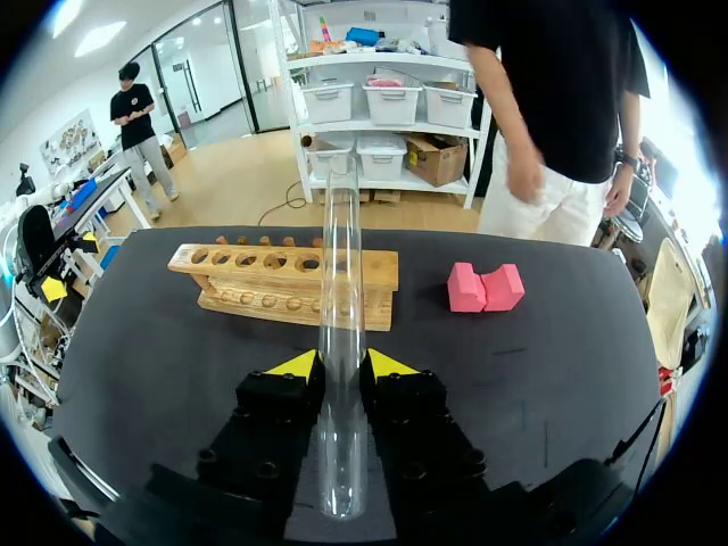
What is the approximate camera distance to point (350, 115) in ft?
3.87

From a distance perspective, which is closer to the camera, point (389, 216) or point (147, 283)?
point (147, 283)

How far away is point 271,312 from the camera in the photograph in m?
0.25

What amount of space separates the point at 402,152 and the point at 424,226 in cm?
48.0

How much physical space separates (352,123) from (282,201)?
2.744 feet

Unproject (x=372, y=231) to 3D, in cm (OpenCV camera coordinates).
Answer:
(3.3, -4.8, 34.0)

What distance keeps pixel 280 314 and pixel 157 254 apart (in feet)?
1.01

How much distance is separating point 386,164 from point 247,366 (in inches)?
55.47

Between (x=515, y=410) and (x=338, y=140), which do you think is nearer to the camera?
(x=515, y=410)

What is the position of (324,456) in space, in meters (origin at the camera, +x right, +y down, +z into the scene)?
(-0.011, 0.087, 0.083)

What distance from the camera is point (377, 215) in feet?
5.03

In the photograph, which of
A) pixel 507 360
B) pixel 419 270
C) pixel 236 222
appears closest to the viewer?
pixel 507 360

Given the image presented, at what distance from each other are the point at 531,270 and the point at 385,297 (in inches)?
9.08

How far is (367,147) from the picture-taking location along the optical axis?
4.448 feet

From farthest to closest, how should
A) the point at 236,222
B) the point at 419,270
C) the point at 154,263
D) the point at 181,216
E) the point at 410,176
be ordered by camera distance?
the point at 181,216 > the point at 236,222 > the point at 410,176 > the point at 154,263 > the point at 419,270

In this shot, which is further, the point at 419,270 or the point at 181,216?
the point at 181,216

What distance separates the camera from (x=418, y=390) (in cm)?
7.1

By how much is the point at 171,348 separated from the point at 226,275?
154 millimetres

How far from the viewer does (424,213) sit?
1519 millimetres

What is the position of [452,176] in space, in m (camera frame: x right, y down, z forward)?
(0.686, -0.588, 1.428)

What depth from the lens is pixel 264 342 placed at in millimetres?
242

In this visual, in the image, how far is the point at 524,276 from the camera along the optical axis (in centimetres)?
27.1

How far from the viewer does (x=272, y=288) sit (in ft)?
0.88
